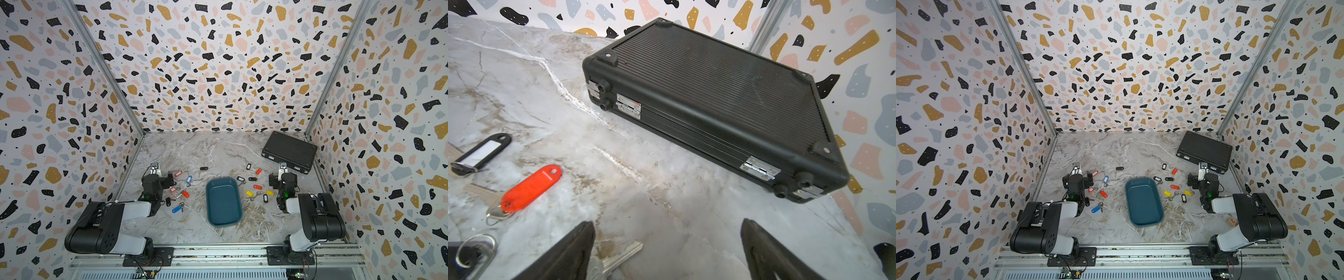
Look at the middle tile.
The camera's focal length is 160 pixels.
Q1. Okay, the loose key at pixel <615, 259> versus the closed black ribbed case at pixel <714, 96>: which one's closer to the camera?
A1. The loose key

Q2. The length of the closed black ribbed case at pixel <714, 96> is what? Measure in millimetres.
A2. 282 mm

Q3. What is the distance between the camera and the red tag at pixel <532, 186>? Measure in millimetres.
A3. 146 mm

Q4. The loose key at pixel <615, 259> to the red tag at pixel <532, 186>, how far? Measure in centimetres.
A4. 10 cm

